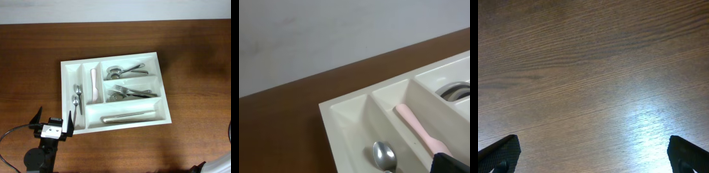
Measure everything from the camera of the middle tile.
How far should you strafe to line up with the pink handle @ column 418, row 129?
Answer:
right by 12.9 cm
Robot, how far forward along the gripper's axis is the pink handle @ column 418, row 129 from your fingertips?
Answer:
19.1 cm
